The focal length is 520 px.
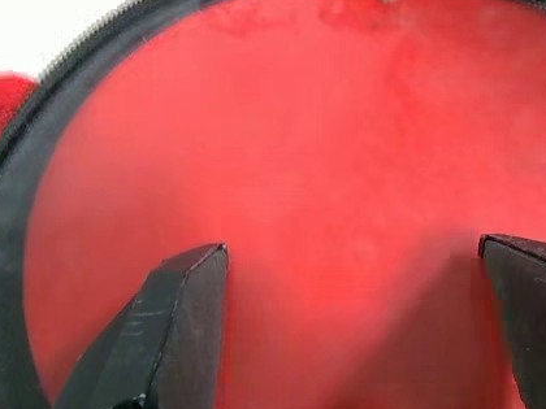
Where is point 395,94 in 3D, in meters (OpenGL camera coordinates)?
(0.032, 0.029, -0.130)

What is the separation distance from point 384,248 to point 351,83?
4.8 centimetres

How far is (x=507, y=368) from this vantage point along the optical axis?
9.6 centimetres

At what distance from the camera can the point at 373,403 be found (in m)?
0.10

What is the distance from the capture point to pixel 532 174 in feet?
0.38

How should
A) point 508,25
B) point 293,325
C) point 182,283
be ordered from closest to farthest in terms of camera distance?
point 182,283
point 293,325
point 508,25

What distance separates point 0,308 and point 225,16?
0.10 meters

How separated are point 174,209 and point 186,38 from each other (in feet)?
0.18

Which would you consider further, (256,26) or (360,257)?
(256,26)

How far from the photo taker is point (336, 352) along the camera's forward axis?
0.335 feet

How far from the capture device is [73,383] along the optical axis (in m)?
0.06

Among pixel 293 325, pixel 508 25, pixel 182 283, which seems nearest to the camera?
pixel 182 283

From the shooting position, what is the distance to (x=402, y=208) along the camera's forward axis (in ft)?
0.38

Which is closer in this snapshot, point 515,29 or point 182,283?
point 182,283

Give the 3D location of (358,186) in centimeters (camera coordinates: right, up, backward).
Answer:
(2.0, 0.4, -11.8)

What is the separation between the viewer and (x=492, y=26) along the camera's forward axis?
0.14 meters

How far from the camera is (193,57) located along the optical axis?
140 millimetres

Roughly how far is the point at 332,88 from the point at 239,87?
0.079 ft

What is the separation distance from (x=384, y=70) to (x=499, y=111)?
0.03m

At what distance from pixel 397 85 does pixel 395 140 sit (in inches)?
0.71

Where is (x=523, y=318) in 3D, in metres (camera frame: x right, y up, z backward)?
(0.043, -0.020, -0.085)

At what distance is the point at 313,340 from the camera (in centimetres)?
10.3
